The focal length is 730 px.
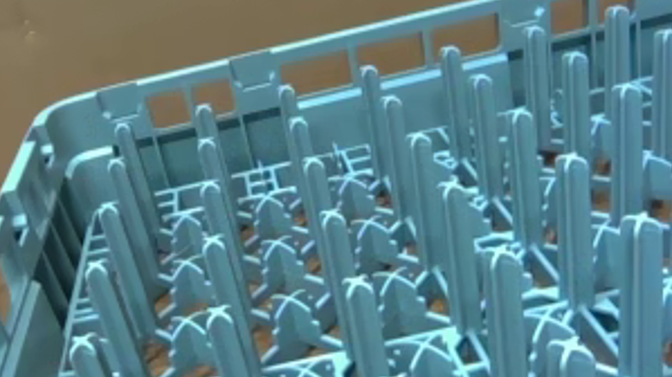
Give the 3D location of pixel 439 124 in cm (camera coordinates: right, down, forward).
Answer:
(6.8, -4.4, 51.5)

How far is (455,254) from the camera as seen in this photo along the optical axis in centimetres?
33.6

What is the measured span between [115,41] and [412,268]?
1.031 ft

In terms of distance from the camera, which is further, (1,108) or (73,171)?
(1,108)

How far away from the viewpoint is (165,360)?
0.39 m

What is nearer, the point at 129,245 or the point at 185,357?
the point at 185,357

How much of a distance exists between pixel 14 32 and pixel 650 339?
490 millimetres

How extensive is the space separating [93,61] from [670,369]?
17.94 inches

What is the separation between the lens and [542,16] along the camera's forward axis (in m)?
0.50

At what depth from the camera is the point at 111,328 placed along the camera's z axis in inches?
13.14

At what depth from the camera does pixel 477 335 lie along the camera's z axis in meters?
0.35

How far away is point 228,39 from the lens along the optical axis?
1.927 ft

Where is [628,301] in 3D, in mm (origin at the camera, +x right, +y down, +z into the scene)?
(108, 42, 296)

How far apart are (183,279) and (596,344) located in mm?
211

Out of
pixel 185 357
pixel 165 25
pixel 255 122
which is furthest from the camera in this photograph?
pixel 165 25

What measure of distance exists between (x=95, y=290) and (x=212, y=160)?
175mm

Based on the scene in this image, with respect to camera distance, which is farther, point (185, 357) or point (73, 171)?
point (73, 171)

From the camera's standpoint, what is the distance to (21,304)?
0.34 m

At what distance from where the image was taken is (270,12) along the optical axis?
58.3cm

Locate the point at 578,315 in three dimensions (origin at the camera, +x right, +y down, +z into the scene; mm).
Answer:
(107, 57, 353)

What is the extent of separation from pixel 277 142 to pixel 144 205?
0.10m

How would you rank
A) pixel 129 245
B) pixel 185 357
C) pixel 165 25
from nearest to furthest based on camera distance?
pixel 185 357 < pixel 129 245 < pixel 165 25

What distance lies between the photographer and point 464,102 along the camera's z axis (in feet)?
1.60
